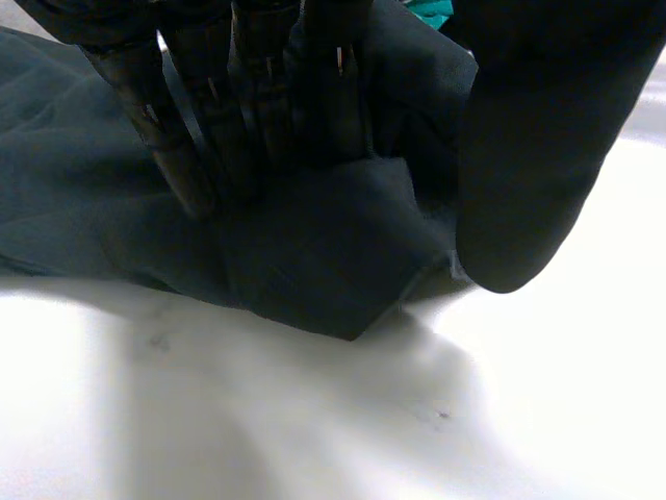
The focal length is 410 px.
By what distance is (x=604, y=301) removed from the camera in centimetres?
32.2

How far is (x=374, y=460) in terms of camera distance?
0.894 ft

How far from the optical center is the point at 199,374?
311 millimetres

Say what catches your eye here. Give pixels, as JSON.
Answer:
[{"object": "shorts", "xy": [312, 270]}]

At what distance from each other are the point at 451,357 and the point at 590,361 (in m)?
0.101

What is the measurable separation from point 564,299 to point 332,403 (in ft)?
0.661

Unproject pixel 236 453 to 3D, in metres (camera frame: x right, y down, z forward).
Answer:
(-0.067, 0.138, 0.280)

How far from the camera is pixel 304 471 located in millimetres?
272

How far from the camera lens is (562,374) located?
0.295 metres

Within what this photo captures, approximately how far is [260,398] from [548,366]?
0.213 metres

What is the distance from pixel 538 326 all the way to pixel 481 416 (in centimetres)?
8.6

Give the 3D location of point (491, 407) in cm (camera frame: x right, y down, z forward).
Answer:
(11.1, 10.8, 28.6)

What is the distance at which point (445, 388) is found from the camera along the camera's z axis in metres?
0.295

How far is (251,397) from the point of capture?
0.300 meters

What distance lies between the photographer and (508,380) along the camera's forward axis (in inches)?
11.61

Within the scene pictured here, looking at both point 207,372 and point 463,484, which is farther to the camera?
point 207,372
